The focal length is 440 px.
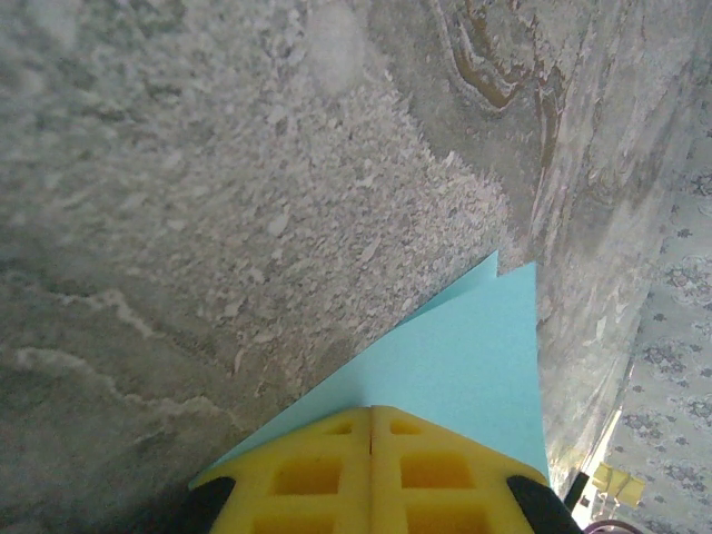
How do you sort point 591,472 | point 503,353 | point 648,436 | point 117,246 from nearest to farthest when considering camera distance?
point 117,246
point 503,353
point 591,472
point 648,436

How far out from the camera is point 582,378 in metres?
0.302

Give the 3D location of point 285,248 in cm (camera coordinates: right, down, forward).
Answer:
(-1.1, -0.3, 6.6)

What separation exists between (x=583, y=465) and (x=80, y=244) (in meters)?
0.527

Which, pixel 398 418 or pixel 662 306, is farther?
pixel 662 306

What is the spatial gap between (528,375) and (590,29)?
114 mm

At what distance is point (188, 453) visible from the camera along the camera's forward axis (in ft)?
0.204

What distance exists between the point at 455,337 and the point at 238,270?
6.9cm

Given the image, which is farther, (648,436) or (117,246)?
(648,436)

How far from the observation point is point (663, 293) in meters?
0.546

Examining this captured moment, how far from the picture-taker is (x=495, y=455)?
69mm

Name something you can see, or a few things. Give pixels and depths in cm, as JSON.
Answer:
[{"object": "paper", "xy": [467, 356], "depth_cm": 11.8}]

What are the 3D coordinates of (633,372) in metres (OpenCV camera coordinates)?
(0.381, 0.146, 0.606)

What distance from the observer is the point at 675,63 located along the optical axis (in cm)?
25.9

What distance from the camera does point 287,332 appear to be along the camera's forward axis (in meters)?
0.071

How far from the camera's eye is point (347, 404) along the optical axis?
88mm

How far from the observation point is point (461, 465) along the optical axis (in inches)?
2.72

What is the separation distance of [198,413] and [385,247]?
44 mm
